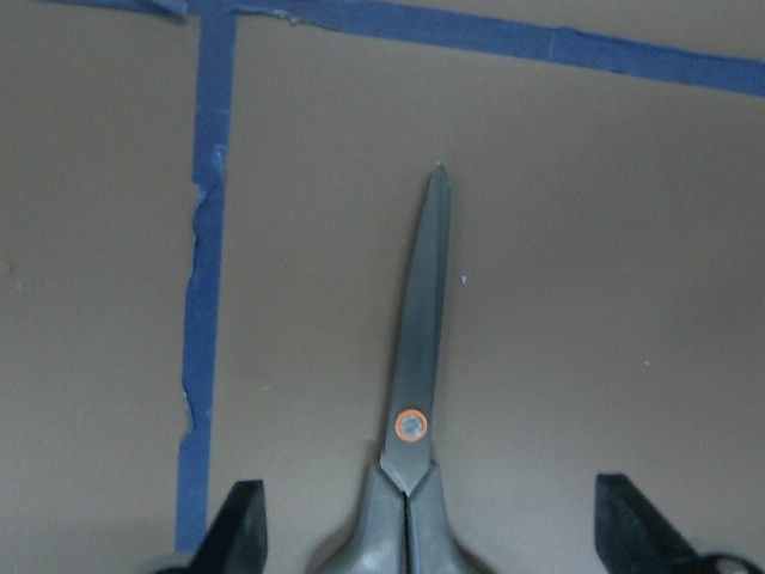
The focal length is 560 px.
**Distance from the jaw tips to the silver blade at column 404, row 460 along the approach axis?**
2 centimeters

